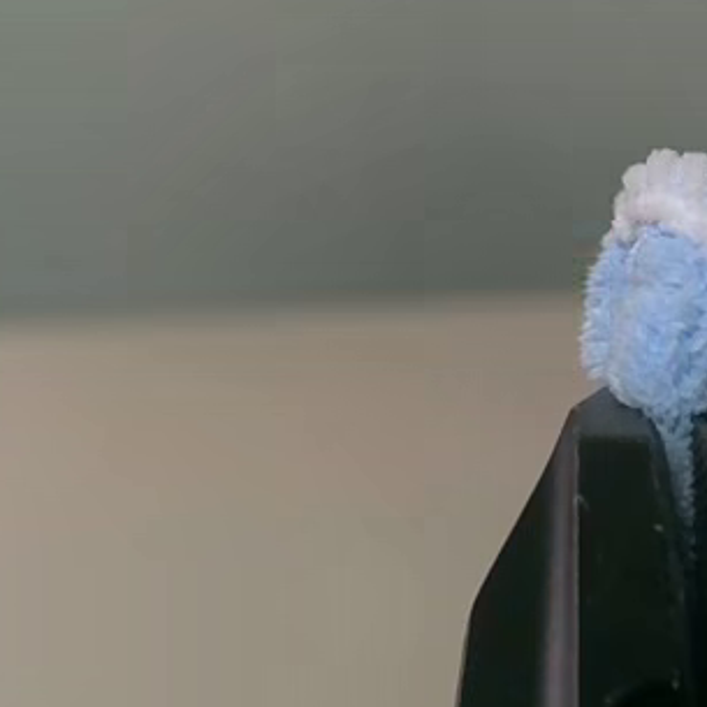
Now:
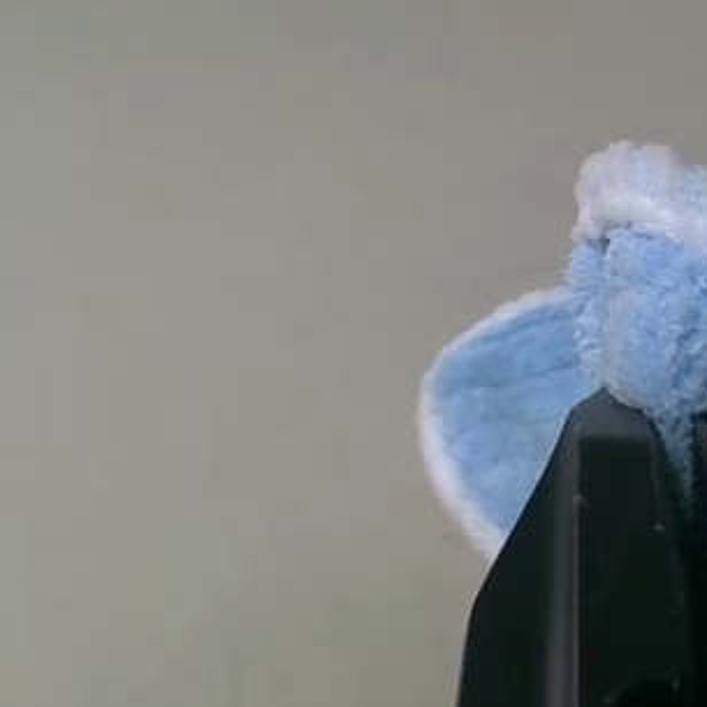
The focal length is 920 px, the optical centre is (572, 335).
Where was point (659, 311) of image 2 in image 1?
moved
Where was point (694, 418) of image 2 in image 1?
moved
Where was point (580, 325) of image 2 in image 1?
moved
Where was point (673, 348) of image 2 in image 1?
moved
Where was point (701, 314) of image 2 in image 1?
moved
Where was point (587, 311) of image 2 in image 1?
moved
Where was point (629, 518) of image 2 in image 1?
on the gripper
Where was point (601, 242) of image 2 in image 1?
moved
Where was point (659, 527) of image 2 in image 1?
on the gripper
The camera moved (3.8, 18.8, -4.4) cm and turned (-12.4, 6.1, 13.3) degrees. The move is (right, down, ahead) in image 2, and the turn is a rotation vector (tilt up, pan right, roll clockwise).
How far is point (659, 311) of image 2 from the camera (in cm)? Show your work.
In image 1: it moved, so can't triangulate
Depth by eye ≈ 8.6 cm
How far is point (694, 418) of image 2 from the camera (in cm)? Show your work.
In image 1: it moved, so can't triangulate
Depth by eye ≈ 8.2 cm
